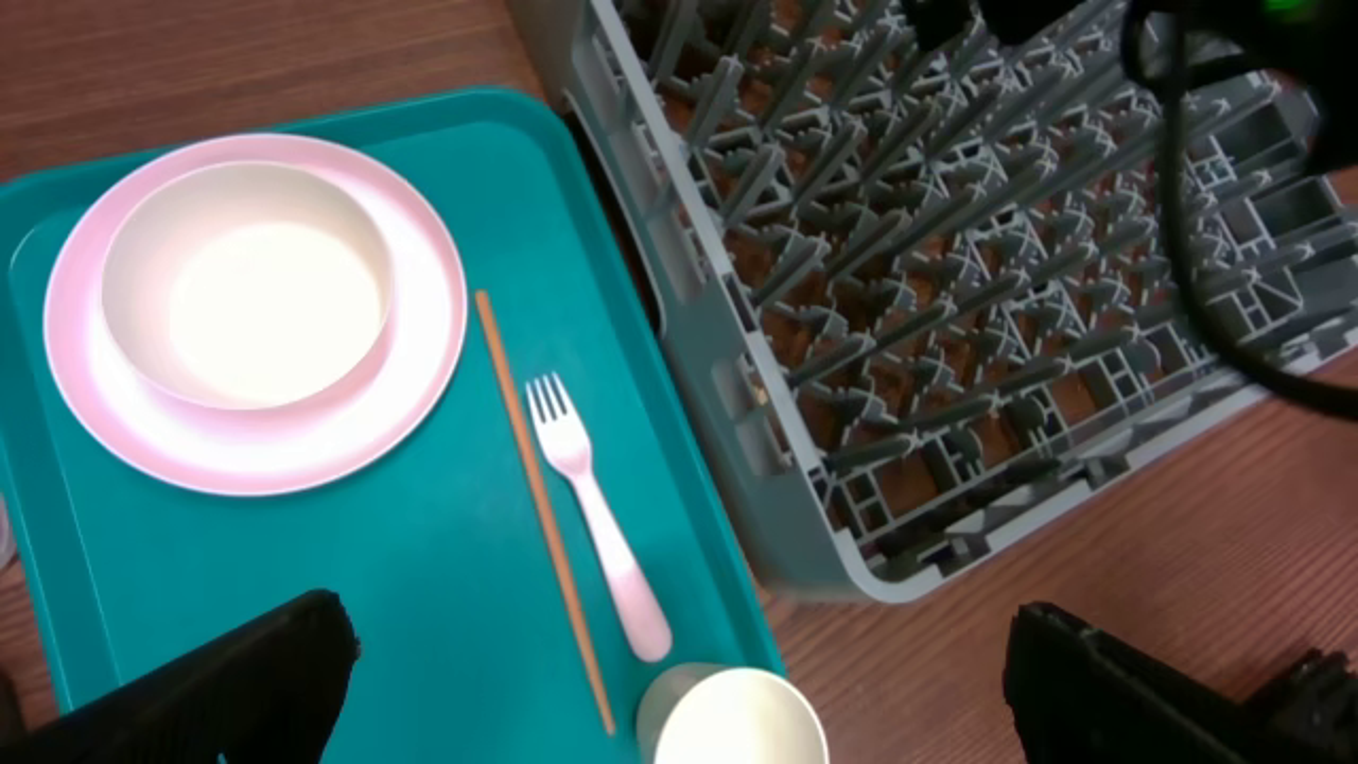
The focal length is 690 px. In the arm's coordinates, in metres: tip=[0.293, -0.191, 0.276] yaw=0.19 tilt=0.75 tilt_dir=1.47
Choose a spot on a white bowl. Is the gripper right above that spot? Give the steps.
White bowl: at (247, 266)
Going straight down, the gripper lands at: (541, 579)
Offset right in the picture ≈ -0.157 m
Offset up in the picture ≈ 0.153 m
Picture right, in the arm's axes = (cos(yaw), sin(yaw)) = (cos(0.19), sin(0.19)) = (0.982, 0.189)
Picture up, in the arm's axes = (-sin(yaw), cos(yaw)) = (-0.189, 0.982)
Move = offset right * picture right + offset up * picture up = -0.157 * (0.982, 0.189) + 0.153 * (-0.189, 0.982) = (-0.183, 0.121) m
Goal = tip + move = (0.293, -0.191) + (-0.183, 0.121) = (0.110, -0.070) m
Distance to move = sqrt((-0.183)^2 + 0.121^2) = 0.219 m
Lined up (within 0.02 m)? 0.219 >= 0.02, so no
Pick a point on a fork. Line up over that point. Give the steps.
Fork: at (563, 438)
Going straight down, the gripper lands at: (541, 579)
Offset right in the picture ≈ 0.008 m
Offset up in the picture ≈ 0.073 m
Picture right, in the arm's axes = (cos(yaw), sin(yaw)) = (cos(0.19), sin(0.19)) = (0.982, 0.189)
Picture up, in the arm's axes = (-sin(yaw), cos(yaw)) = (-0.189, 0.982)
Move = offset right * picture right + offset up * picture up = 0.008 * (0.982, 0.189) + 0.073 * (-0.189, 0.982) = (-0.006, 0.073) m
Goal = tip + move = (0.293, -0.191) + (-0.006, 0.073) = (0.287, -0.118) m
Distance to move = sqrt((-0.006)^2 + 0.073^2) = 0.073 m
Lined up before the move (within 0.02 m)? 0.073 >= 0.02, so no
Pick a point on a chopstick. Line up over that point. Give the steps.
Chopstick: at (482, 298)
Going straight down, the gripper lands at: (541, 579)
Offset right in the picture ≈ -0.040 m
Offset up in the picture ≈ 0.148 m
Picture right, in the arm's axes = (cos(yaw), sin(yaw)) = (cos(0.19), sin(0.19)) = (0.982, 0.189)
Picture up, in the arm's axes = (-sin(yaw), cos(yaw)) = (-0.189, 0.982)
Move = offset right * picture right + offset up * picture up = -0.040 * (0.982, 0.189) + 0.148 * (-0.189, 0.982) = (-0.067, 0.138) m
Goal = tip + move = (0.293, -0.191) + (-0.067, 0.138) = (0.226, -0.053) m
Distance to move = sqrt((-0.067)^2 + 0.138^2) = 0.153 m
Lined up before the move (within 0.02 m)? 0.153 >= 0.02, so no
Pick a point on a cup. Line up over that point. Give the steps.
Cup: at (724, 714)
Going straight down, the gripper lands at: (541, 579)
Offset right in the picture ≈ 0.072 m
Offset up in the picture ≈ -0.053 m
Picture right, in the arm's axes = (cos(yaw), sin(yaw)) = (cos(0.19), sin(0.19)) = (0.982, 0.189)
Picture up, in the arm's axes = (-sin(yaw), cos(yaw)) = (-0.189, 0.982)
Move = offset right * picture right + offset up * picture up = 0.072 * (0.982, 0.189) + (-0.053) * (-0.189, 0.982) = (0.081, -0.038) m
Goal = tip + move = (0.293, -0.191) + (0.081, -0.038) = (0.374, -0.229) m
Distance to move = sqrt(0.081^2 + (-0.038)^2) = 0.089 m
Lined up before the move (within 0.02 m)? 0.089 >= 0.02, so no
